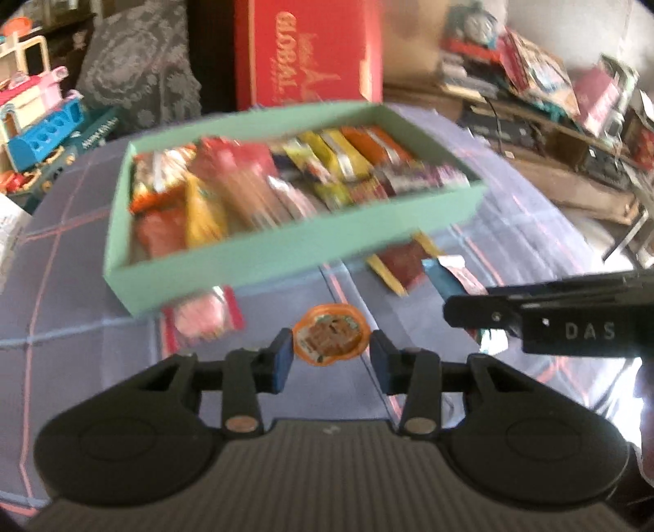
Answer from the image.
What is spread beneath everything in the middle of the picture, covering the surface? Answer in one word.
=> Tablecloth
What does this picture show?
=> A black two-fingered gripper is reaching toward a small orange item on a checked cloth, in front of a pale green box full of colourful wrapped snacks.
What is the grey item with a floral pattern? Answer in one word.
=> Cushion
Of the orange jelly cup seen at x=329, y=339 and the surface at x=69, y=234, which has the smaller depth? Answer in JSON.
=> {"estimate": "orange jelly cup seen at x=329, y=339"}
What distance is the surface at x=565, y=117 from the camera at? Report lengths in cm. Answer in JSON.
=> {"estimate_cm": 76.7}
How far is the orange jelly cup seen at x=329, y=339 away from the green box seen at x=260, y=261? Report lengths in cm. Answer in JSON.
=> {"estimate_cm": 11.3}
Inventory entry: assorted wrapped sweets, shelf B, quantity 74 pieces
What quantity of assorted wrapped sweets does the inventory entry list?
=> The entry lists 74 pieces.
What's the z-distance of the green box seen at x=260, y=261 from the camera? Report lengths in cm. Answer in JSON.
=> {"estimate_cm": 23.8}
